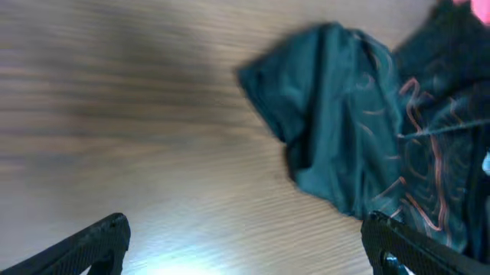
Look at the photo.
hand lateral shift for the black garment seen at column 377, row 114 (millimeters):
149 right
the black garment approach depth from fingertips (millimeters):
196
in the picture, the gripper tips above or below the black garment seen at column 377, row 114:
below
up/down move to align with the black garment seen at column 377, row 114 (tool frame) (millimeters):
28 down
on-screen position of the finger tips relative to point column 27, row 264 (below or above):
above
